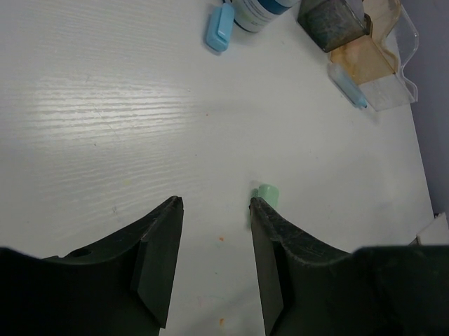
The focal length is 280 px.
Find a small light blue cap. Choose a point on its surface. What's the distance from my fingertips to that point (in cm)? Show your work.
Where the fingertips would meet: at (215, 201), depth ≈ 14.9 cm
Small light blue cap: at (220, 24), depth ≈ 25.9 cm
Ahead = object depth − fingertip depth = 25.9 − 14.9 = 11.0 cm
Right of the fingertips ≈ 0.0 cm
Down from the fingertips ≈ -15.6 cm
Distance = √(ahead² + right² + down²) = √(11.0² + 0.0² + (-15.6)²) = 19.1 cm
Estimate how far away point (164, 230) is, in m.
0.108
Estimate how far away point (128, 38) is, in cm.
21.8
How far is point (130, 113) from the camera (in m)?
0.211
